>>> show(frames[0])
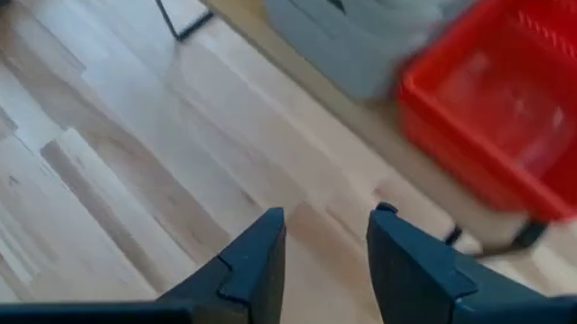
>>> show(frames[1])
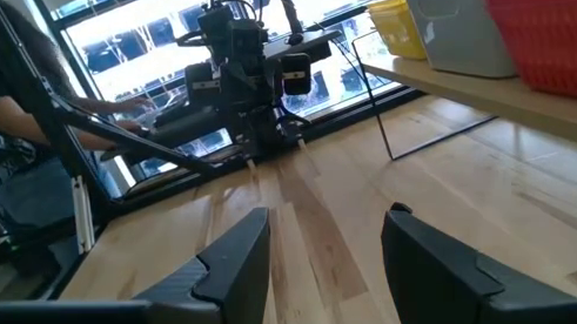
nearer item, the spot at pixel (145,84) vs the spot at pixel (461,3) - the spot at pixel (461,3)
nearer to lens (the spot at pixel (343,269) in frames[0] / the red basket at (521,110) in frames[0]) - the red basket at (521,110) in frames[0]
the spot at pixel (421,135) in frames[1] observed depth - 23.8 in
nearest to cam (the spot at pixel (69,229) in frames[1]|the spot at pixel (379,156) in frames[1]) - the spot at pixel (379,156) in frames[1]
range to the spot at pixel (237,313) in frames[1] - 2.6 in
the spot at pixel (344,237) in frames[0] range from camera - 15.6 in
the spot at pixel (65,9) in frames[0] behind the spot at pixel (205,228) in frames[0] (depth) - 3.8 in
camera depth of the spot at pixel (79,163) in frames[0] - 16.6 in
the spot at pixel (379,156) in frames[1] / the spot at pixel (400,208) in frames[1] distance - 6.4 in
